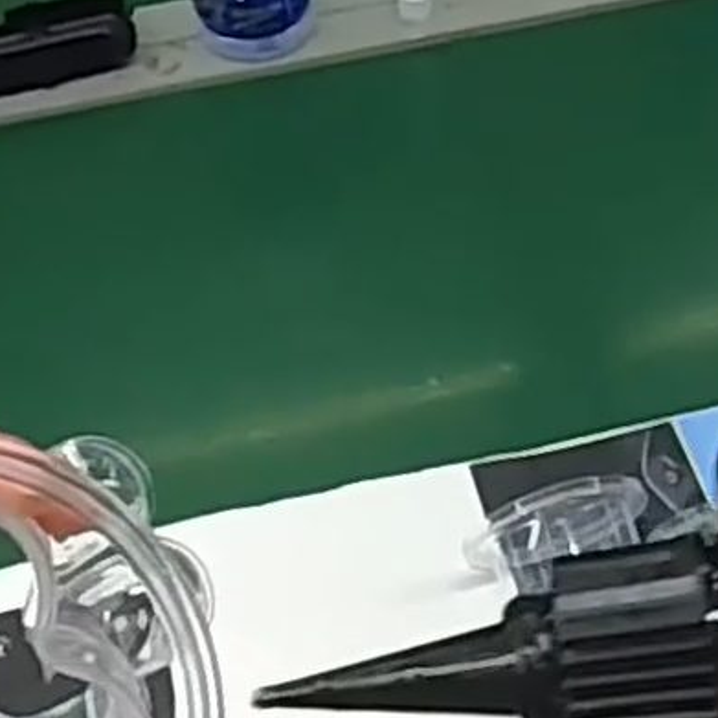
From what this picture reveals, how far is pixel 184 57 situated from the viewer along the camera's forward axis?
73.8cm

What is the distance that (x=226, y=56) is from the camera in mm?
744

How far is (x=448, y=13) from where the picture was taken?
2.459 ft

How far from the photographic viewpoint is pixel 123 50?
734 mm

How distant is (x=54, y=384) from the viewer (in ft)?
2.729

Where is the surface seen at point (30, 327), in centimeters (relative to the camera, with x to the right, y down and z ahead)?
(-21.1, -2.1, 81.0)

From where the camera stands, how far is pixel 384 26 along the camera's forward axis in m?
0.745

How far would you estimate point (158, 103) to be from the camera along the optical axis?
0.739m

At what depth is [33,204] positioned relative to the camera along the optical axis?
760mm

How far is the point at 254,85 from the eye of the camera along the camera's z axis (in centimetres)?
74.3
